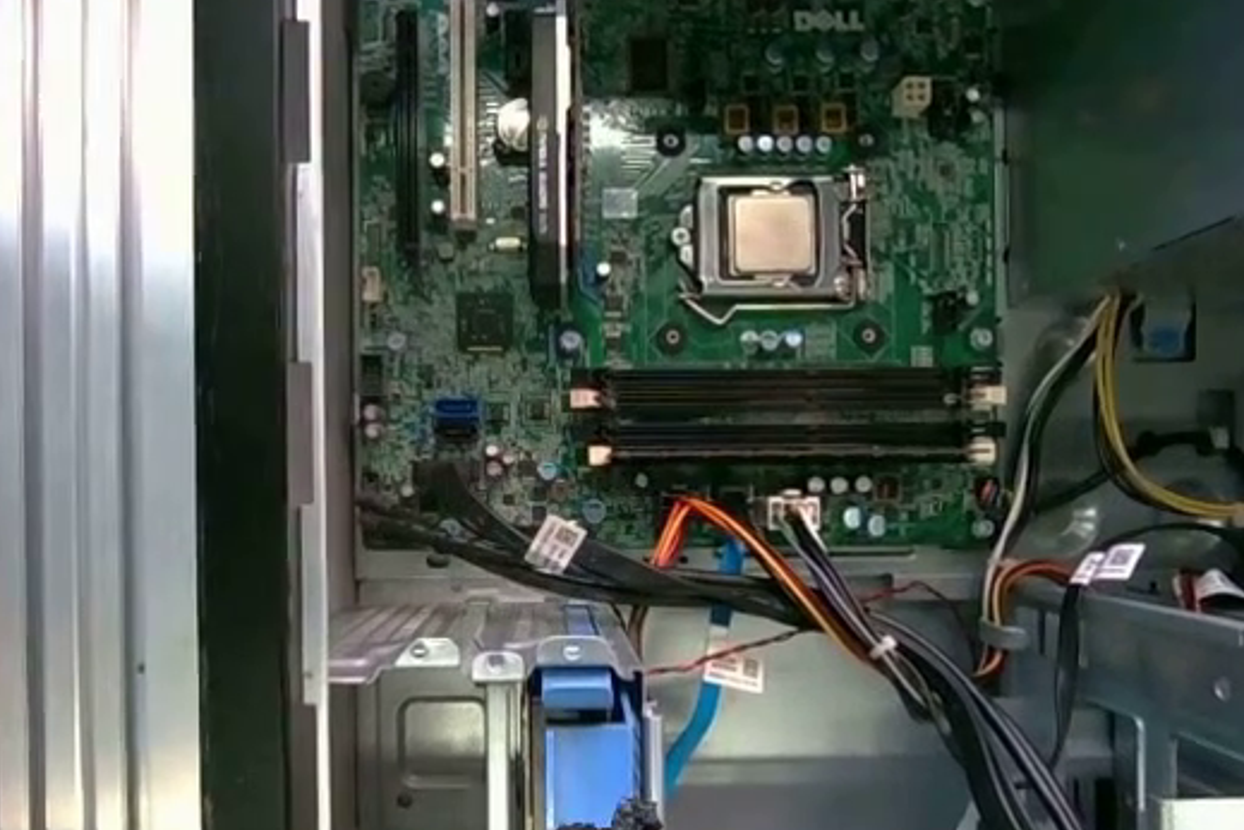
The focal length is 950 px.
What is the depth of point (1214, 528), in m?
0.314
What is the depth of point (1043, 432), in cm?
36.0
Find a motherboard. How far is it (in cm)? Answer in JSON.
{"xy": [679, 157], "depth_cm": 36.0}
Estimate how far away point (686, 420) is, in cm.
35.6
